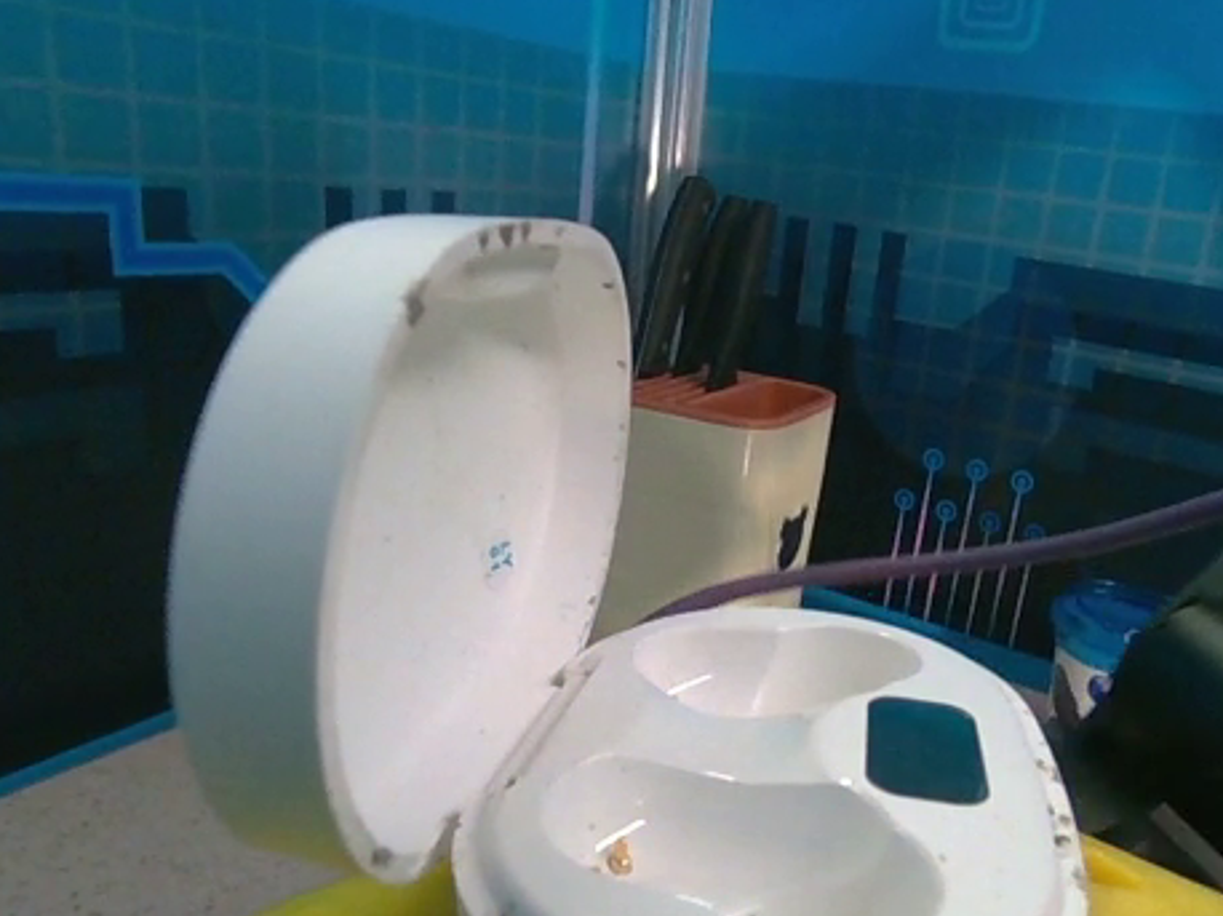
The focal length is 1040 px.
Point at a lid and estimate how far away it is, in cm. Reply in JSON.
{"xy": [407, 463], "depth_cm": 6.9}
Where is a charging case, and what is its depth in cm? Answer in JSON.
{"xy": [770, 877], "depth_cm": 5.8}
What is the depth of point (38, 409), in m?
0.52
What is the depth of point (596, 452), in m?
0.10
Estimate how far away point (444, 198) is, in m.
0.71
